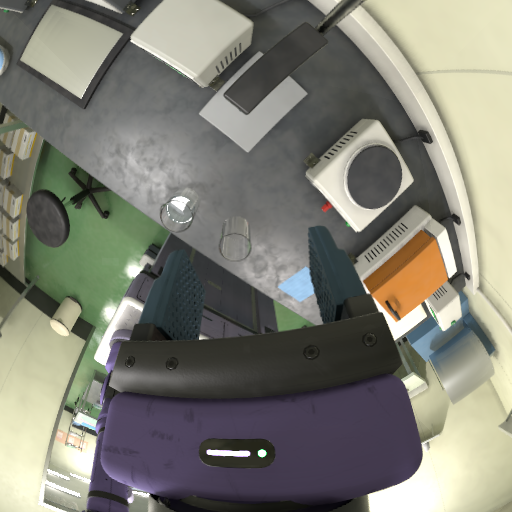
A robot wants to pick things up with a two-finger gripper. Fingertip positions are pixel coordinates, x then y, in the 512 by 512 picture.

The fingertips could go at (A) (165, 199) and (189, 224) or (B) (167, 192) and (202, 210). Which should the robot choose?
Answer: B

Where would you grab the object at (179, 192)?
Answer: [[172, 190], [201, 210]]

